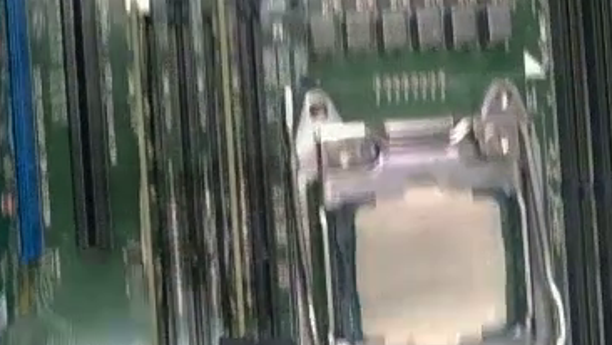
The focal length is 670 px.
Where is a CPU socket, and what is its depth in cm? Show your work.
Location: (437, 308)
Endpoints: (308, 267), (548, 248)
Span in pixels = √((548 - 308)² + (267 - 248)²) = 241 px
True span ≈ 7.2 cm
Distance from the camera = focal length · true span / span in pixels = 670 · 7.2 / 241 = 20.0 cm
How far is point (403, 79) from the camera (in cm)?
19.6
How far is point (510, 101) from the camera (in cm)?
19.7
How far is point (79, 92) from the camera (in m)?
0.192
